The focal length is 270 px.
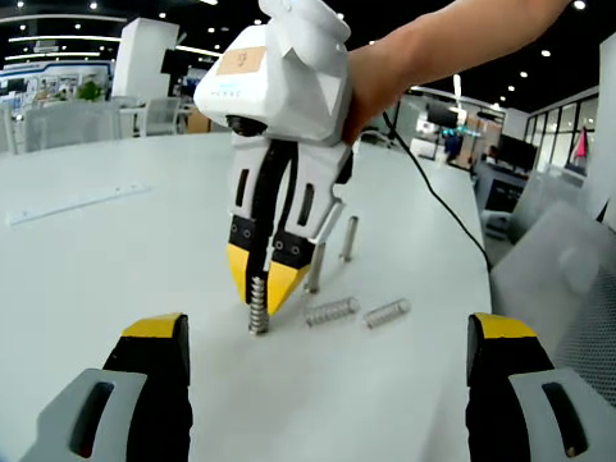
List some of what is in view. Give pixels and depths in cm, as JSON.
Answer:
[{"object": "spring", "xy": [258, 318], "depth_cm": 20.2}]

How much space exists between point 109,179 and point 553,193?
204.6cm

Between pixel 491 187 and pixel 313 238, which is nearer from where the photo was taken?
pixel 313 238

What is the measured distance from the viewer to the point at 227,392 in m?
0.157

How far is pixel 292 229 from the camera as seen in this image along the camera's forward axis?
0.555 feet

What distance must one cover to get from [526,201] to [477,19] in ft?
5.440

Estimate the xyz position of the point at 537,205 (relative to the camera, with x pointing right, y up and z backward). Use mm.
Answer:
(1400, 114, -1222)

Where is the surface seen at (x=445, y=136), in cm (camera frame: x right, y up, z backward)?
(251.4, 169.8, -430.8)

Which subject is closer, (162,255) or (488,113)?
(162,255)

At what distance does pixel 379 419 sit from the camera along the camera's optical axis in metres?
0.151

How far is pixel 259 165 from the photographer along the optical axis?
17.4 centimetres

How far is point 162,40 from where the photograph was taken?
402.7cm

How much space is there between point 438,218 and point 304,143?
0.509m

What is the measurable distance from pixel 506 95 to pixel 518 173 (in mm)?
3983

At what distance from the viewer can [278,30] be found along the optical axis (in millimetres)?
92

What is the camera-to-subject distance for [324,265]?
32.9 cm

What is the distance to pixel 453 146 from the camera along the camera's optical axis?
14.104 ft

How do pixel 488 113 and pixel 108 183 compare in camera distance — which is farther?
pixel 488 113
